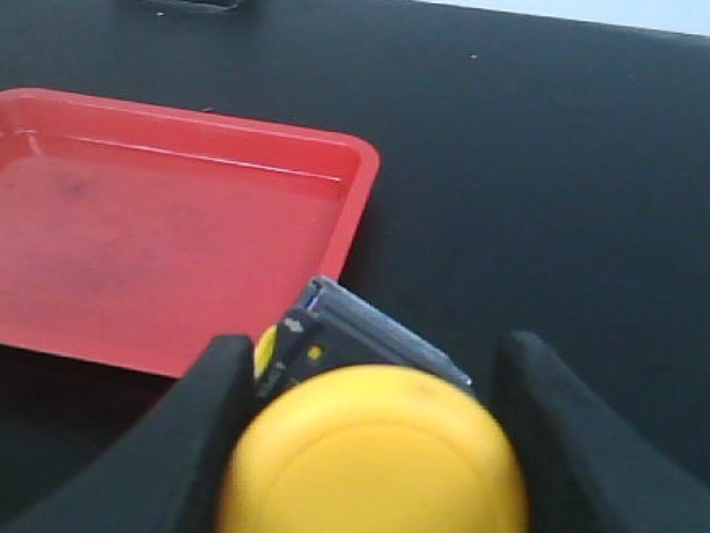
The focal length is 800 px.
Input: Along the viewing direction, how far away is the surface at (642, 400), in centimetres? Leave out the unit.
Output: 47.9
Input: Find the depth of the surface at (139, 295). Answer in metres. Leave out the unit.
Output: 0.525
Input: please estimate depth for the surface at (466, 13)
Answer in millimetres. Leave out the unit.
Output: 896
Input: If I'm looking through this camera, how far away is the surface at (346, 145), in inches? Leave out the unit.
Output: 24.4
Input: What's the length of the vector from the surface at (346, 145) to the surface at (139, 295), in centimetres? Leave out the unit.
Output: 19.6
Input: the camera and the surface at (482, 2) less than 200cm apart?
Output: yes
